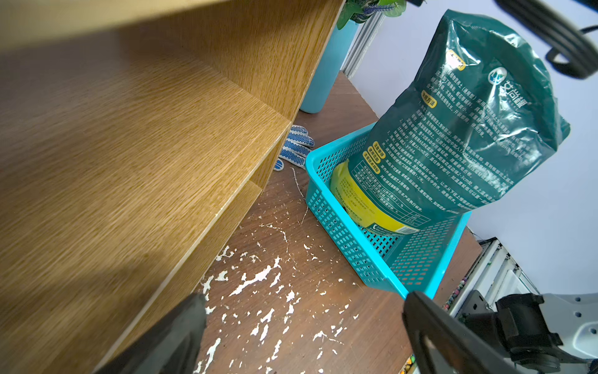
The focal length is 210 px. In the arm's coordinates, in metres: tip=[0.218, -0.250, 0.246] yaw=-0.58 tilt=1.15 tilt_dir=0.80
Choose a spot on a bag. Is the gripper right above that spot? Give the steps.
Bag: pixel (474, 125)
Spot straight below the gripper: (230, 335)
Offset right in the picture ≈ 0.234 m
Offset up in the picture ≈ 0.203 m
Picture right, in the arm's axes = (cos(yaw), sin(yaw)) = (cos(-0.58), sin(-0.58)) = (0.836, -0.548)
Picture up, in the arm's axes = (-sin(yaw), cos(yaw)) = (0.548, 0.836)
Move = offset right * picture right + offset up * picture up = 0.234 * (0.836, -0.548) + 0.203 * (0.548, 0.836) = (0.307, 0.041) m
Goal = tip + move = (0.218, -0.250) + (0.307, 0.041) = (0.525, -0.209) m
Distance to move = sqrt(0.307^2 + 0.041^2) = 0.310 m
Lined up (within 0.02 m)? 0.310 >= 0.02, so no
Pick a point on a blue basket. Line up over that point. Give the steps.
Blue basket: pixel (401, 265)
Spot straight below the gripper: (230, 335)
Offset right in the picture ≈ 0.279 m
Offset up in the picture ≈ 0.103 m
Picture right, in the arm's axes = (cos(yaw), sin(yaw)) = (cos(-0.58), sin(-0.58)) = (0.836, -0.548)
Picture up, in the arm's axes = (-sin(yaw), cos(yaw)) = (0.548, 0.836)
Move = offset right * picture right + offset up * picture up = 0.279 * (0.836, -0.548) + 0.103 * (0.548, 0.836) = (0.290, -0.067) m
Goal = tip + move = (0.218, -0.250) + (0.290, -0.067) = (0.508, -0.317) m
Distance to move = sqrt(0.290^2 + (-0.067)^2) = 0.298 m
Lined up before moving (within 0.02 m)? 0.298 >= 0.02, so no
